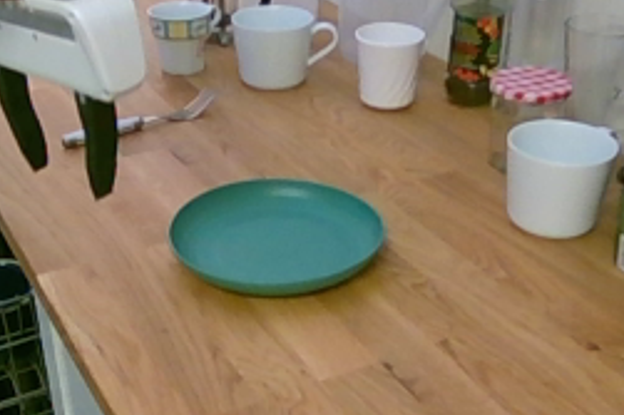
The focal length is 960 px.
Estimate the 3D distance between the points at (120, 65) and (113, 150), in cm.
9.6
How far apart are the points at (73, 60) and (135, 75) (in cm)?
4.5
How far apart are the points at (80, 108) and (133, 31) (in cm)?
8.1
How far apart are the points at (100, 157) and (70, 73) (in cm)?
7.6
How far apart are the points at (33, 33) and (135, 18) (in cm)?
8.5
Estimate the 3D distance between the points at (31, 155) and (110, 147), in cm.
9.8
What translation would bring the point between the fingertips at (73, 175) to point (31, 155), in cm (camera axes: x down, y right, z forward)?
-1.8, -3.8, 1.1
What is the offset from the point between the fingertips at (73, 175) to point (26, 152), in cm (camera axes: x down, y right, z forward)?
-2.0, -4.2, 1.0
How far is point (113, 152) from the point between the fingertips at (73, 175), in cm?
6.1
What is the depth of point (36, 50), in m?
0.705
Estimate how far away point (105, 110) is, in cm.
72.1
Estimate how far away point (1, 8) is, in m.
0.714
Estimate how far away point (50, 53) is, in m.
0.693
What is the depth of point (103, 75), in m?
0.662
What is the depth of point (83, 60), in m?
0.671
